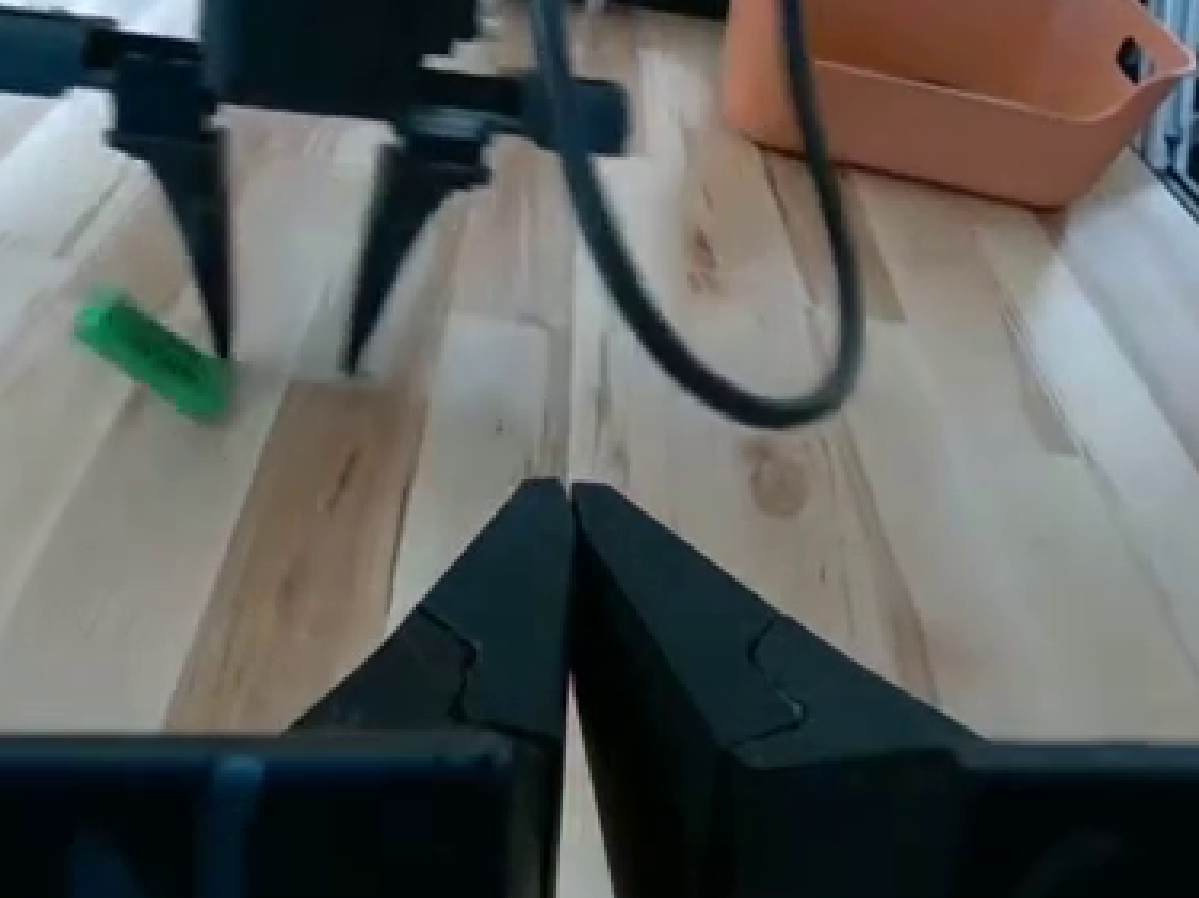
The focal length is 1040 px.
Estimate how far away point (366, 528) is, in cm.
27.6
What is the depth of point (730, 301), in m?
0.391
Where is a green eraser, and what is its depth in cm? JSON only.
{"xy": [123, 333], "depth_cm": 29.9}
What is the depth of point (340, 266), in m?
0.369
